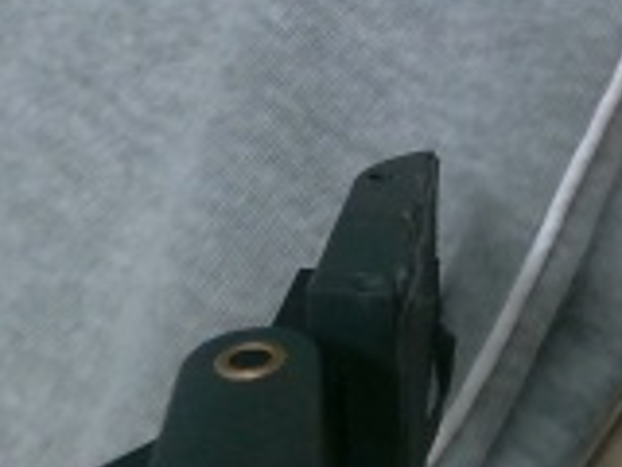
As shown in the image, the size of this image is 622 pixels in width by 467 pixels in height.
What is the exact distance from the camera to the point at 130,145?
14.7 cm

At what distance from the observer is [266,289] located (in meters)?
0.119

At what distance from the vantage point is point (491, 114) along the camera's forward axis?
0.125 meters

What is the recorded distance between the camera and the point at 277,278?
4.72 inches

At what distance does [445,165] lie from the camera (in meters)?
0.124

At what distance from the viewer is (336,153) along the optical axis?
0.432 feet

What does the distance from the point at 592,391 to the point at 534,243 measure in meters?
0.025

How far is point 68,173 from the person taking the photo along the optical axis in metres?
0.148

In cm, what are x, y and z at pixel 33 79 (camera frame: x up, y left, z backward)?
(2.7, 4.7, -15.9)

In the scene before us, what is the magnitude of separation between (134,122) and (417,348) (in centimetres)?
8.4

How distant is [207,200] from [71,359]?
0.029 metres

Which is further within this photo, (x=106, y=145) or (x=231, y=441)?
(x=106, y=145)

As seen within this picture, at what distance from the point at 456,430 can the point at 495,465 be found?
0.055 feet

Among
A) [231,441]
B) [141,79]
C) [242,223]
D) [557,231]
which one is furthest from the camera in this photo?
[141,79]

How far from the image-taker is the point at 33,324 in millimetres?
136

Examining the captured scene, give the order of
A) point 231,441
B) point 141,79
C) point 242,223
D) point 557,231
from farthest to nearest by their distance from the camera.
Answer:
point 141,79 > point 242,223 > point 557,231 > point 231,441

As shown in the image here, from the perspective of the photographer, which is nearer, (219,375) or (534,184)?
(219,375)

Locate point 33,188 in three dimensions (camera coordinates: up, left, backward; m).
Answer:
(0.008, 0.043, -0.148)

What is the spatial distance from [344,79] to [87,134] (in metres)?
0.044

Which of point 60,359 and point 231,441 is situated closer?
point 231,441

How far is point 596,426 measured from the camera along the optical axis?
0.115m

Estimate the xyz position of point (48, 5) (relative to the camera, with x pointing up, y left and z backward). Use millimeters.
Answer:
(43, 48, -169)
